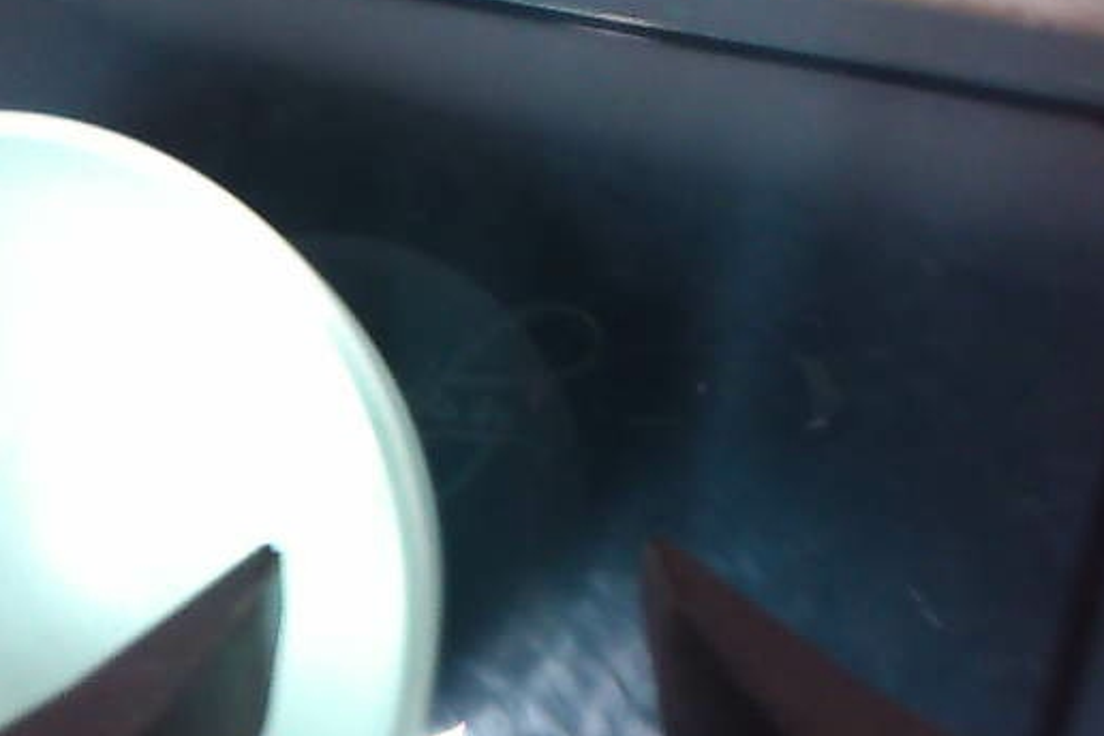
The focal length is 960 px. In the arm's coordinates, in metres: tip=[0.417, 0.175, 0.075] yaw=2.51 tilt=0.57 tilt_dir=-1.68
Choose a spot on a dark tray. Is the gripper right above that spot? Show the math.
Dark tray: pixel (732, 268)
Where the gripper would land: (465, 573)
Gap right in the picture ≈ 0.033 m
Gap up in the picture ≈ 0.045 m
Picture right, in the arm's axes = (cos(yaw), sin(yaw)) = (cos(2.51), sin(2.51)) = (-0.807, 0.590)
Picture up, in the arm's axes = (-sin(yaw), cos(yaw)) = (-0.590, -0.807)
Move = gap right × picture right + gap up × picture up = 0.033 × (-0.807, 0.590) + 0.045 × (-0.590, -0.807) = (-0.053, -0.017) m
Goal = tip + move = (0.417, 0.175) + (-0.053, -0.017) = (0.364, 0.158) m
Length of the move = √((-0.053)² + (-0.017)²) = 0.056 m
Lined up (within 0.02 m)? 0.056 ≥ 0.02, so no
